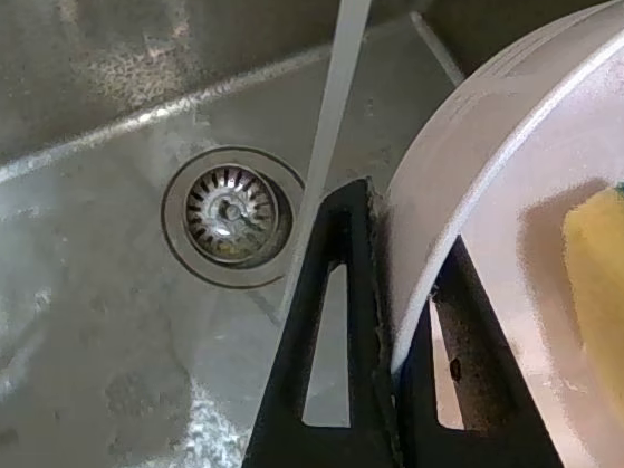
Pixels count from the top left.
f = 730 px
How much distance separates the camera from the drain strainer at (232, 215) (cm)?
56.3 centimeters
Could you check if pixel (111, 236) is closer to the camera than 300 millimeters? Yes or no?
no
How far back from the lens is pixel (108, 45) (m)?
0.481 meters
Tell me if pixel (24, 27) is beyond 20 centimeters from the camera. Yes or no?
yes
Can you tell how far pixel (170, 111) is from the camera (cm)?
58.0 centimeters
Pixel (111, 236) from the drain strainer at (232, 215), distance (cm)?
9.3 centimeters
